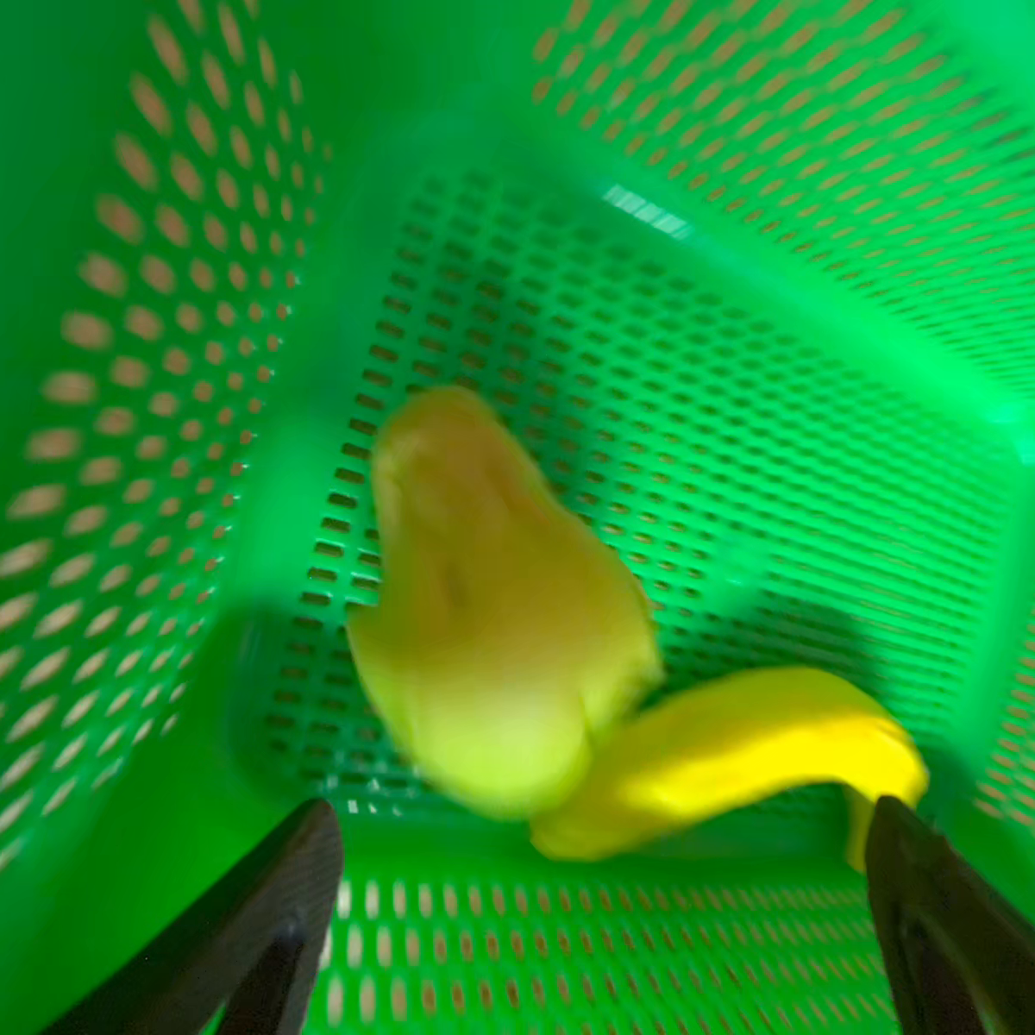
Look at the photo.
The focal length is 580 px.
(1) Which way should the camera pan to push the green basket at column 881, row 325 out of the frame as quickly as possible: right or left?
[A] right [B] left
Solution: [B]
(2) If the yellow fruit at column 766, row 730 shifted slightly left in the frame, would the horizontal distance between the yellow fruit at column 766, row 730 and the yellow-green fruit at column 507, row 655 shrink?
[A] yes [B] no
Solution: [A]
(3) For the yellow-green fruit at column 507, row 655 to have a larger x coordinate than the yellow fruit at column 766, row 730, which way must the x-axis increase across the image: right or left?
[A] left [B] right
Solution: [A]
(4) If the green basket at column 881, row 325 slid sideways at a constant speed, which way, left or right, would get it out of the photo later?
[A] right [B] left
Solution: [B]
